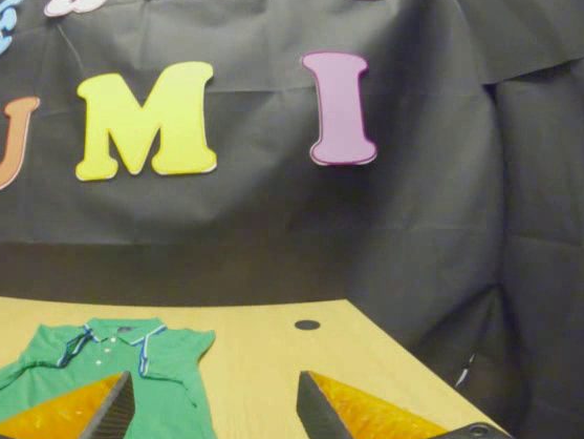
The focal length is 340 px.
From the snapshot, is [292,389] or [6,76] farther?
[6,76]

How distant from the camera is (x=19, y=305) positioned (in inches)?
24.60

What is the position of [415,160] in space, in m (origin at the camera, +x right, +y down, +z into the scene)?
(0.302, -0.159, 0.757)

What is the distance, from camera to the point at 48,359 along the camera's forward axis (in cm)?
40.1

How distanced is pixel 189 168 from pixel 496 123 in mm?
807

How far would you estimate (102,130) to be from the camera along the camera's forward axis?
0.698m

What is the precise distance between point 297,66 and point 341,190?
35.9cm

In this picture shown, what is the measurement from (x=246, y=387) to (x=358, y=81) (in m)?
0.741

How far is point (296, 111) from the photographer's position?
730 millimetres

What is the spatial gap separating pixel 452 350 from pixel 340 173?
598 millimetres

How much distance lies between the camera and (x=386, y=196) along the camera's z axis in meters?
0.764

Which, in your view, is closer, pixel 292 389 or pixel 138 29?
pixel 292 389

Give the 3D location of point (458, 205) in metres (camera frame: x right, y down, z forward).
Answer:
(0.409, -0.041, 0.742)

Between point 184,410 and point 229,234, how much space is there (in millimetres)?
456

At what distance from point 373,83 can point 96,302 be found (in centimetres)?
92.8

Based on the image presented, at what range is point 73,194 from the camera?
0.681 m

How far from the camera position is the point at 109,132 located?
0.703 metres

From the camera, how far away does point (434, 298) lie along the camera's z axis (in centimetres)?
75.1

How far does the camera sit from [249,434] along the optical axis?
32.2cm

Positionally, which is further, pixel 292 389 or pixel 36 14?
pixel 36 14

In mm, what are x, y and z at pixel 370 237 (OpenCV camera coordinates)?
(188, 47, 779)
